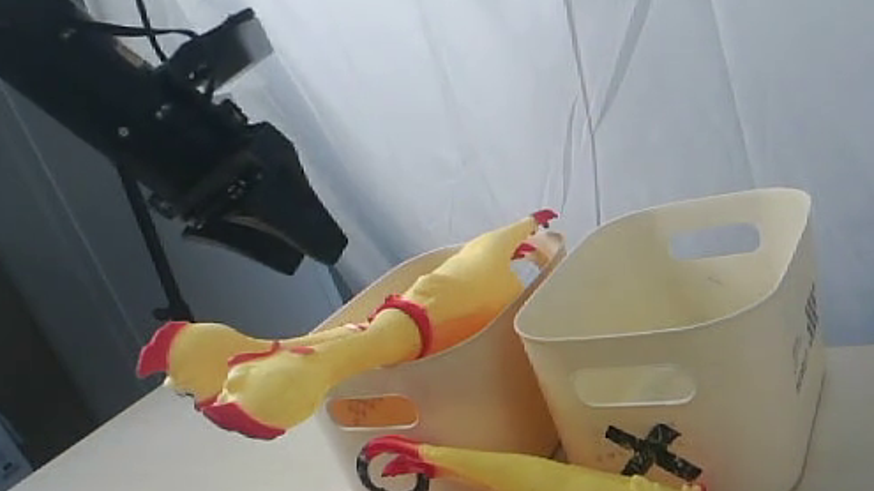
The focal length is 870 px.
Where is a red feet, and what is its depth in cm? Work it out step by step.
Location: (156, 352)
Edges: (145, 377), (173, 322)
Apparent size = √((173 − 145)² + (377 − 322)²) = 62 px
Actual size ≈ 3.9 cm
Distance = focal length × actual size / apparent size = 870 × 3.9 / 62 = 54.7 cm
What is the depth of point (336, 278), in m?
1.358
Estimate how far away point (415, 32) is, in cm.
92.9
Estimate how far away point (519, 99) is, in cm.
90.1
